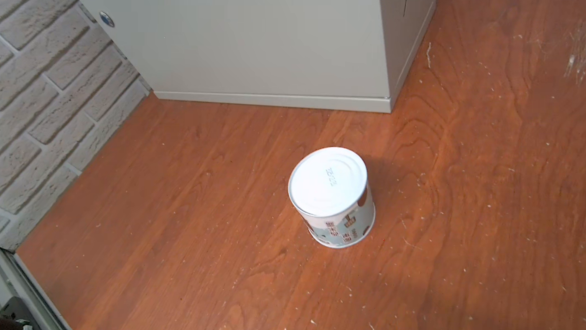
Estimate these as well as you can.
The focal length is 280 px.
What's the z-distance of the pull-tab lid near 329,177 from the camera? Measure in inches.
Around 10.6 in.
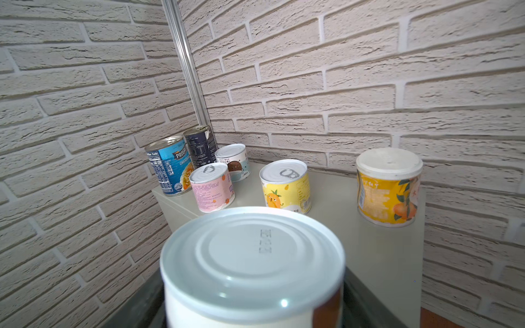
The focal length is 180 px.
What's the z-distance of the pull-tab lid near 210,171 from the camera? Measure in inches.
Around 14.0 in.
